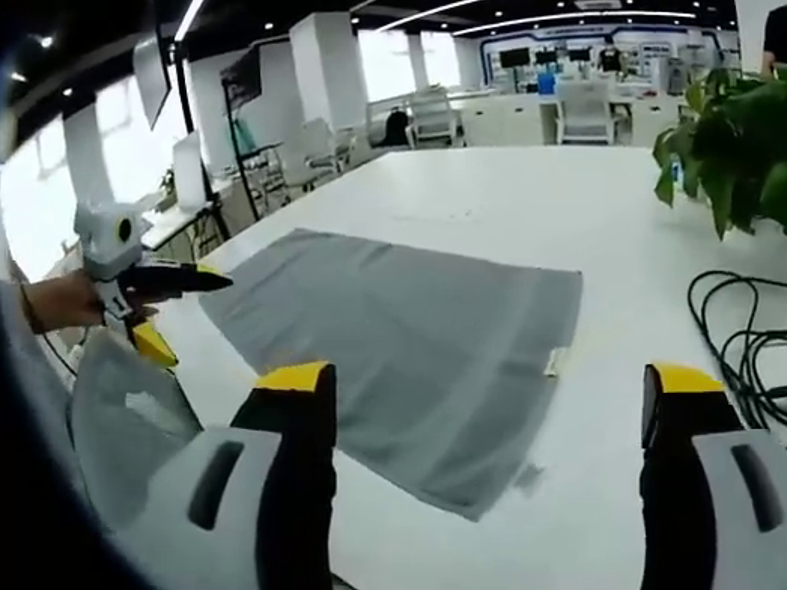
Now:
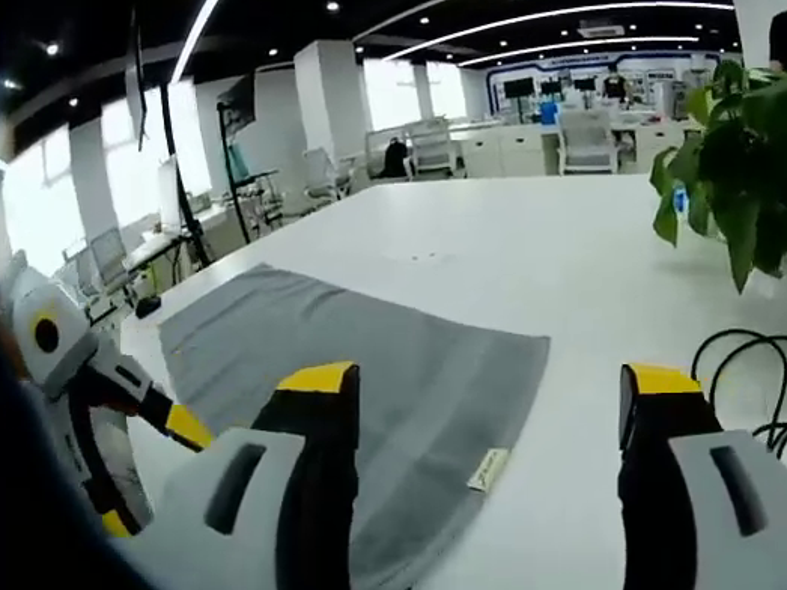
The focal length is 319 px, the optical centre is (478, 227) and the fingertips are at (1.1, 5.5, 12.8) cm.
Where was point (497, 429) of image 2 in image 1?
[556, 334]
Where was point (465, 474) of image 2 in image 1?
[541, 367]
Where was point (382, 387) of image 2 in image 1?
[457, 316]
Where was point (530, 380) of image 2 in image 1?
[573, 301]
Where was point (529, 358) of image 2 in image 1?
[569, 286]
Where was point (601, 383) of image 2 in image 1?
[623, 304]
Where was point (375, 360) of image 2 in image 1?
[440, 299]
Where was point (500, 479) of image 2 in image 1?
[566, 367]
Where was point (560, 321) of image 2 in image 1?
[586, 260]
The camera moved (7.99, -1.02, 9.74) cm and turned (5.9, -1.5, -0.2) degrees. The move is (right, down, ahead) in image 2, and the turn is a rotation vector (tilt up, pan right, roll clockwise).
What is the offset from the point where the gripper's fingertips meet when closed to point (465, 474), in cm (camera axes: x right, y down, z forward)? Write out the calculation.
Same point in image 1: (541, 367)
Lens distortion: too large to triangulate
Depth by eye ≈ 18.5 cm
Right of the camera ≈ -1.0 cm
Down from the camera ≈ 18.6 cm
Offset = (right, down, depth) − fingertips = (-1.0, 18.6, 18.5) − (1.1, 5.5, 12.8) = (-2.1, 13.1, 5.7) cm
Between the fingers? no
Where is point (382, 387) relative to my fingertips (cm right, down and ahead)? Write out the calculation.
Same point in image 1: (457, 316)
Lens distortion: too large to triangulate
Depth by eye ≈ 28.2 cm
Right of the camera ≈ -9.7 cm
Down from the camera ≈ 16.2 cm
Offset = (right, down, depth) − fingertips = (-9.7, 16.2, 28.2) − (1.1, 5.5, 12.8) = (-10.8, 10.7, 15.4) cm
Between the fingers? no
